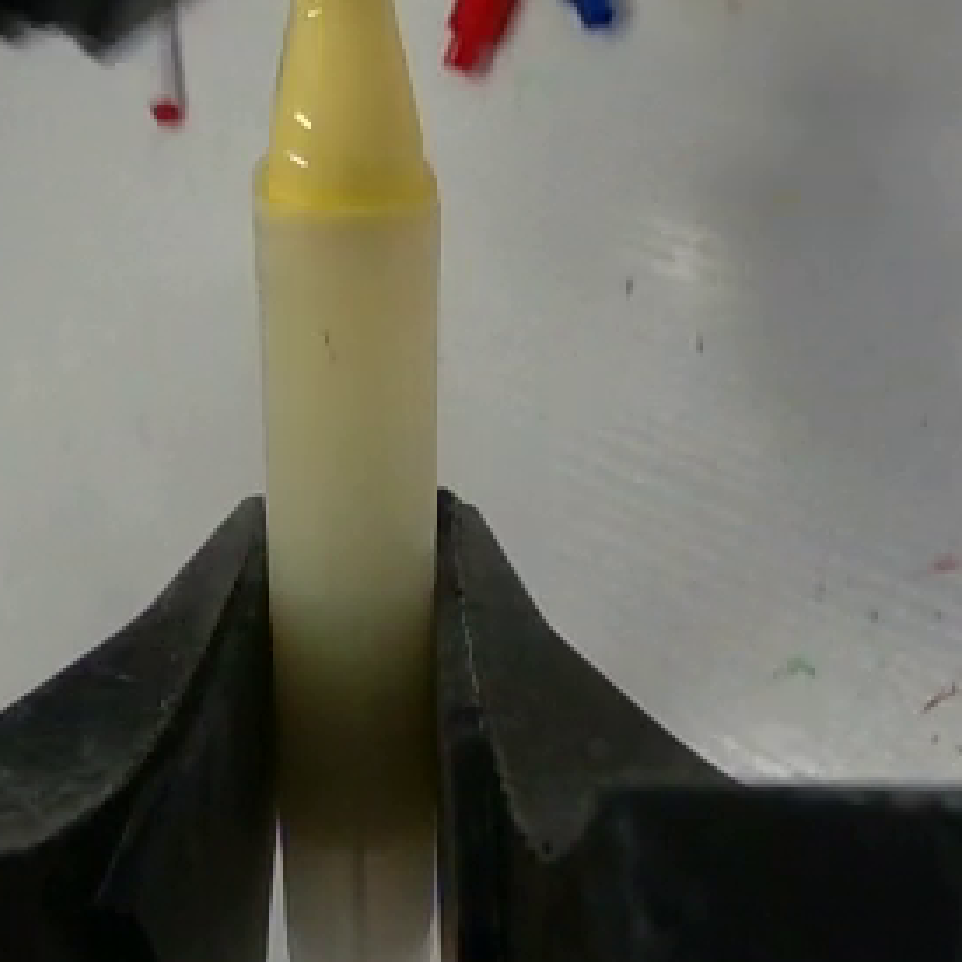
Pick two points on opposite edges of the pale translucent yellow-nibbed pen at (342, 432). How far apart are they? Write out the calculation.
Physical size: about 1.3 cm
Opposite edges: (267, 432), (435, 432)
Size in the image = 435 - 267 = 168 px
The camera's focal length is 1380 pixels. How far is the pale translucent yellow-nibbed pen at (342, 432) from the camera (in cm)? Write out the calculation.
Depth = focal length * physical size / size in the image = 1380 * 1.3 / 168 = 10.7 cm
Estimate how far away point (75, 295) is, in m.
0.499
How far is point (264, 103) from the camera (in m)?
0.452
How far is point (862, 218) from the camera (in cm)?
31.4
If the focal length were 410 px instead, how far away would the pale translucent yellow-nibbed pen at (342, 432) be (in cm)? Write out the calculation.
Depth = focal length * physical size / size in the image = 410 * 1.3 / 168 = 3.2 cm
